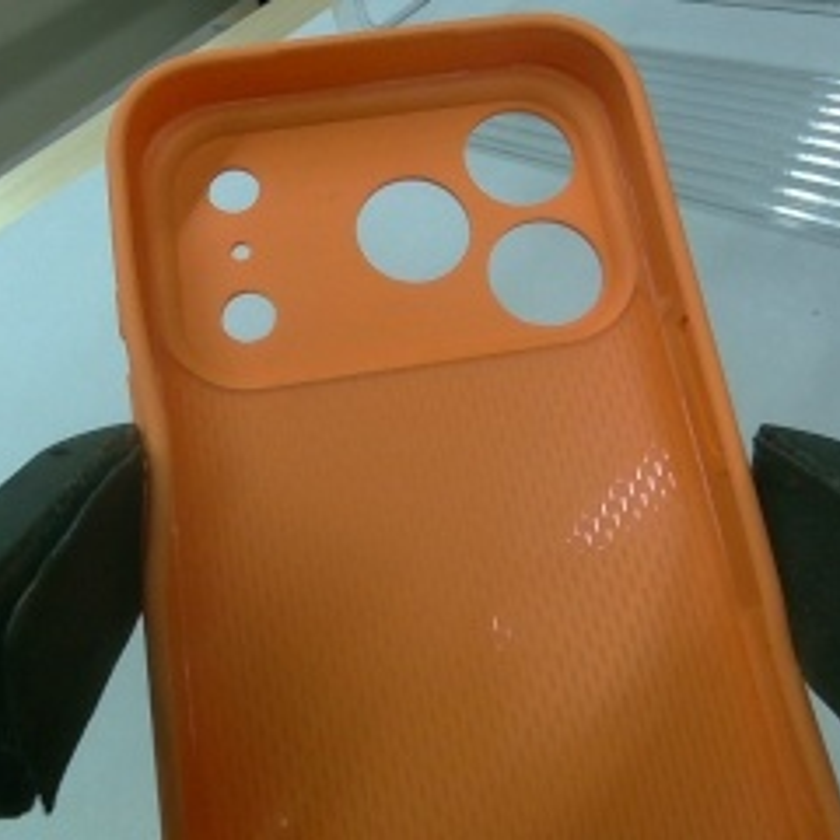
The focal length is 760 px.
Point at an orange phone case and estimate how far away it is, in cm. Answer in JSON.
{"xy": [470, 656], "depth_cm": 8.7}
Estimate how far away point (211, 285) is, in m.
0.099
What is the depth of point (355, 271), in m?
0.100
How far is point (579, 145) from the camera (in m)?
0.104
